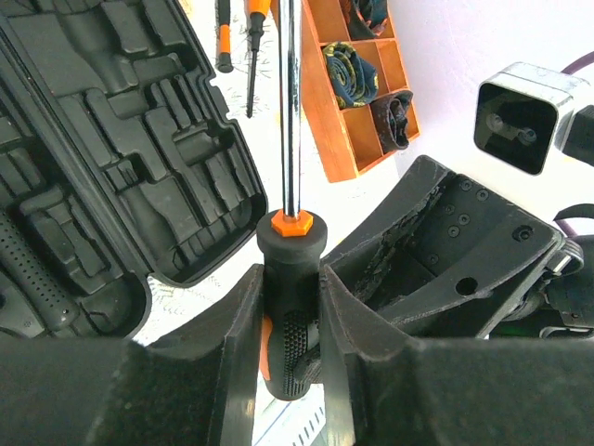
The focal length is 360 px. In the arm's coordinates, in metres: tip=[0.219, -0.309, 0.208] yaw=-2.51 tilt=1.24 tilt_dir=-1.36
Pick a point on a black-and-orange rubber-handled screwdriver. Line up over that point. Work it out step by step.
Black-and-orange rubber-handled screwdriver: pixel (225, 32)
Spot straight below the gripper: (112, 278)
Error right in the picture: about 0.099 m
Error up in the picture: about 0.260 m
Picture right, in the arm's axes = (cos(yaw), sin(yaw)) = (cos(-2.51), sin(-2.51)) = (-0.807, -0.590)
Picture up, in the arm's axes = (-sin(yaw), cos(yaw)) = (0.590, -0.807)
Move = error right * picture right + error up * picture up = 0.099 * (-0.807, -0.590) + 0.260 * (0.590, -0.807) = (0.074, -0.268) m
New position = tip + move = (0.219, -0.309) + (0.074, -0.268) = (0.293, -0.577) m
Length of the move = sqrt(0.074^2 + (-0.268)^2) = 0.278 m
Lined up before the move (within 0.02 m)? 0.278 >= 0.02, so no
